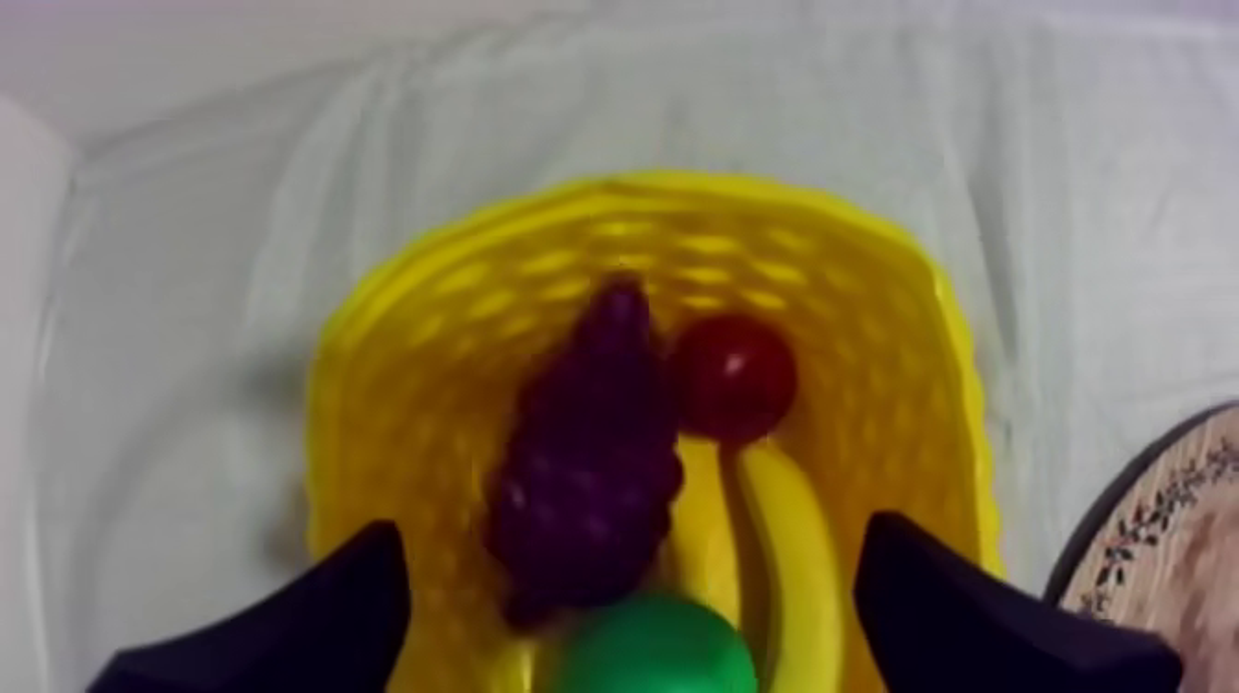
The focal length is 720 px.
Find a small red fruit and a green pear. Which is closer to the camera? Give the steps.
Small red fruit: at (734, 375), depth ≈ 26.6 cm
Green pear: at (655, 651), depth ≈ 23.0 cm
Compare the depths: 23.0 < 26.6
Closer: green pear
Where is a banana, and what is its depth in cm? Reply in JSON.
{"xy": [791, 555], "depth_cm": 25.7}
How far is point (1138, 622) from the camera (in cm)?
25.3
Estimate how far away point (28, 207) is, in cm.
34.6
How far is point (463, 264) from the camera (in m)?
0.220
